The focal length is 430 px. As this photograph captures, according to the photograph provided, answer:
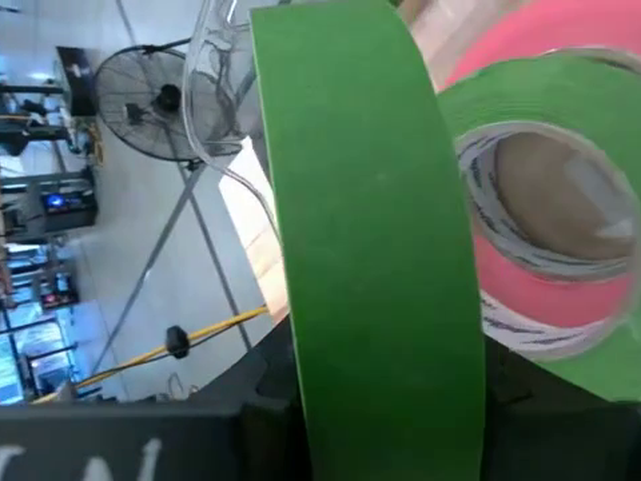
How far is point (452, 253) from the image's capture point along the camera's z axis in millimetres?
63

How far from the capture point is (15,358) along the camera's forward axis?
4445mm

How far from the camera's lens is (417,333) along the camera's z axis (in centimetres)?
6.2

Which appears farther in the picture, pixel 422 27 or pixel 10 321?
pixel 10 321

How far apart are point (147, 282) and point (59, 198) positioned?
1473 millimetres

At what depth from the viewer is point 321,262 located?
0.06 meters

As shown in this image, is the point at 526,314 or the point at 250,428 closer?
the point at 250,428

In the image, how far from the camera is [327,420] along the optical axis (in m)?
0.06

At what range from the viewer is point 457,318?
0.06 meters

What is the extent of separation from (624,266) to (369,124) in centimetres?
12.9

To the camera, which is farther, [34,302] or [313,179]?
[34,302]

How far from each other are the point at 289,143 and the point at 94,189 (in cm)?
481.0

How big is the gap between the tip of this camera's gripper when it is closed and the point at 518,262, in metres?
0.10

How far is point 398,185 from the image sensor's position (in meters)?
0.07

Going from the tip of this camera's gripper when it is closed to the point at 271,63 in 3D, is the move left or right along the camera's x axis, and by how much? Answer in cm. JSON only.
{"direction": "left", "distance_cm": 2.1}

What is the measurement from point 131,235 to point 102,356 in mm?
1958

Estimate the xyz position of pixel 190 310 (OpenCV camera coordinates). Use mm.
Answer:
(-869, 469, 2904)

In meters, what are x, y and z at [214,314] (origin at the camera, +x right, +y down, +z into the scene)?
(-0.638, 0.446, 2.612)

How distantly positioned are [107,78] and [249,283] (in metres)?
1.11

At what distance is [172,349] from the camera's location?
808 millimetres

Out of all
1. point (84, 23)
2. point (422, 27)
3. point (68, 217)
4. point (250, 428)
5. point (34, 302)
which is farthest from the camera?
point (34, 302)

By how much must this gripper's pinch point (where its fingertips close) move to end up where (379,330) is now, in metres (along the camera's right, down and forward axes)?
(-0.004, -0.007, -0.047)

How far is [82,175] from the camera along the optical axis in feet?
14.07

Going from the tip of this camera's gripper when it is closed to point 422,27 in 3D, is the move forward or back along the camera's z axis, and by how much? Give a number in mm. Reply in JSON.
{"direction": "forward", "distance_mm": 109}

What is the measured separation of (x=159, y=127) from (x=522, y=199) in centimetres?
182.1

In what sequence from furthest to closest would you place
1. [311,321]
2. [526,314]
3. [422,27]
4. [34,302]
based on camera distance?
1. [34,302]
2. [422,27]
3. [526,314]
4. [311,321]

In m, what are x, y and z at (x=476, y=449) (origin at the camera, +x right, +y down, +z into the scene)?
(0.024, 0.032, 0.066)
